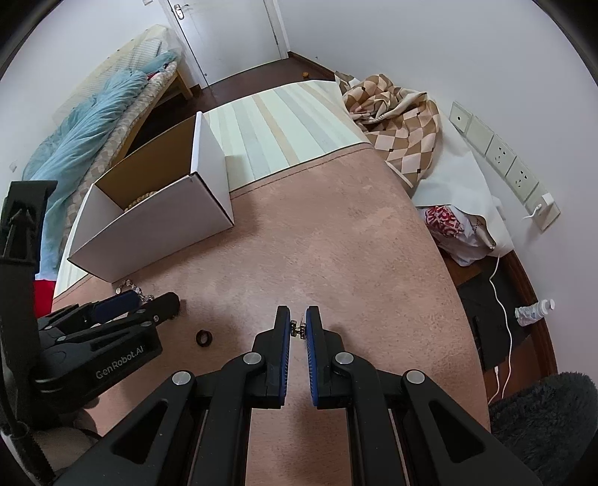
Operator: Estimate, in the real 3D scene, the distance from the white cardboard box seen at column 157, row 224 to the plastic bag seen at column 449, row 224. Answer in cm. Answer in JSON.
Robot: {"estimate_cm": 54.8}
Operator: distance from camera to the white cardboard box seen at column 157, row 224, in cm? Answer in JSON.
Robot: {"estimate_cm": 16.7}
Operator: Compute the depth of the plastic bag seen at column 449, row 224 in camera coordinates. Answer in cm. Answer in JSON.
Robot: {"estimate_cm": 44.7}
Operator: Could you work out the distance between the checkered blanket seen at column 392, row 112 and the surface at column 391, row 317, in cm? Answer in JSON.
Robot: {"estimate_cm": 66.4}
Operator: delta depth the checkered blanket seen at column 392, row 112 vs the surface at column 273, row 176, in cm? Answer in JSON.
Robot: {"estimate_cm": 33.2}
